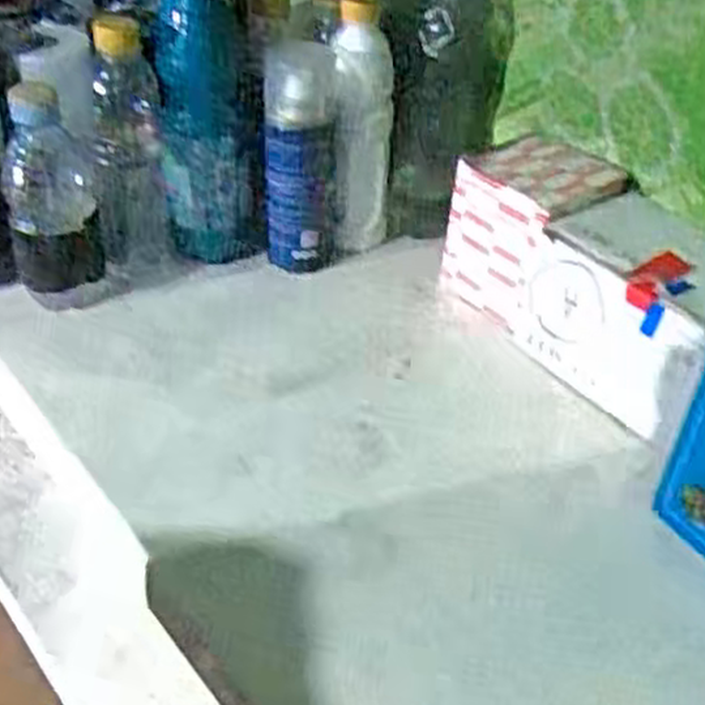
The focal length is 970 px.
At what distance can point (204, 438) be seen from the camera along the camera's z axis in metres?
0.617

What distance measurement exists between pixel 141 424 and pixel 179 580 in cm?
12.8

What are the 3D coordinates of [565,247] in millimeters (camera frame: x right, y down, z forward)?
(138, -68, 637)

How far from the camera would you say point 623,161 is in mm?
684

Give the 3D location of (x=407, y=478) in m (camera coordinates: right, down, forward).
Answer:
(0.035, 0.079, 0.606)

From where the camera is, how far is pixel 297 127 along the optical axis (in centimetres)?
69.6

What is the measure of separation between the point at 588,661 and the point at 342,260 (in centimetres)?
38.8

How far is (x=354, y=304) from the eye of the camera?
73.4 centimetres

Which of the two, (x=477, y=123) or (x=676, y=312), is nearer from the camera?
(x=676, y=312)

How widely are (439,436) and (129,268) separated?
0.264 meters

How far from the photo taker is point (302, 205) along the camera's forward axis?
2.395ft

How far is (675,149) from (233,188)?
308mm

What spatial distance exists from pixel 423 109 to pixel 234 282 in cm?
19.4

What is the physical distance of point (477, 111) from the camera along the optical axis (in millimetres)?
741

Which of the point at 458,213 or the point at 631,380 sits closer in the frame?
the point at 631,380

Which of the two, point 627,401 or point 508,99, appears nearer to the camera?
point 627,401

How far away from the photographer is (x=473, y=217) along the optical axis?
69.9 centimetres

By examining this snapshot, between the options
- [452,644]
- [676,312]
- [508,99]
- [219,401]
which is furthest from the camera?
[508,99]

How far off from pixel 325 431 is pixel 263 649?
0.164 m

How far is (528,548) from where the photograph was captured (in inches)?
22.05

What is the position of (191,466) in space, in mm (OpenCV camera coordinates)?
(-100, 71, 593)

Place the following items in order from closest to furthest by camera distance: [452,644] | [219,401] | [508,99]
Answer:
[452,644]
[219,401]
[508,99]

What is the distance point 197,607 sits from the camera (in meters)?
0.518
